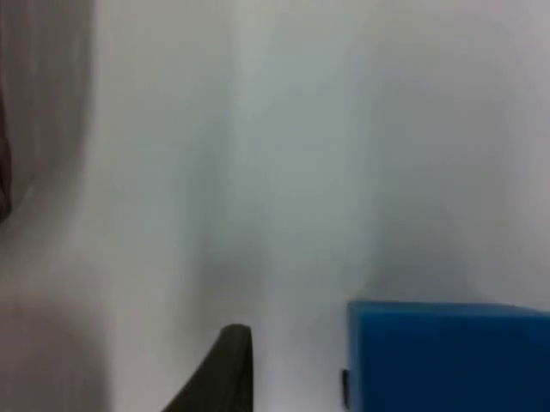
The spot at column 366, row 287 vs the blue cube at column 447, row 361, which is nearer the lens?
the blue cube at column 447, row 361
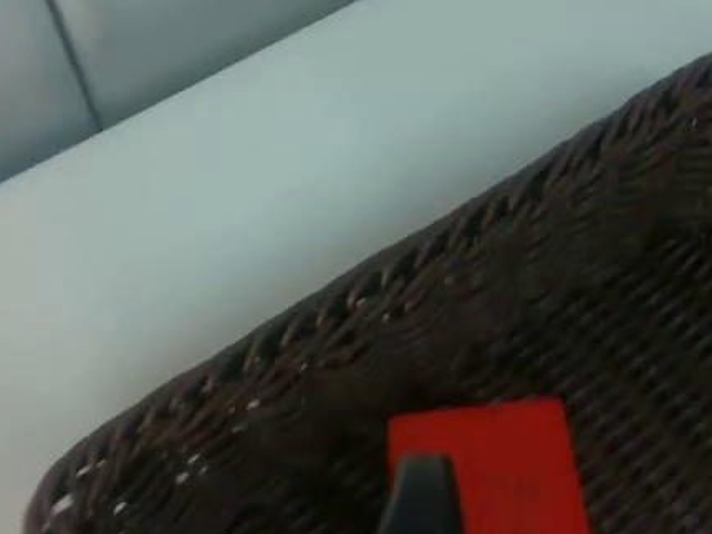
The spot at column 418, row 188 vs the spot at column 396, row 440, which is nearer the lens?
the spot at column 396, row 440
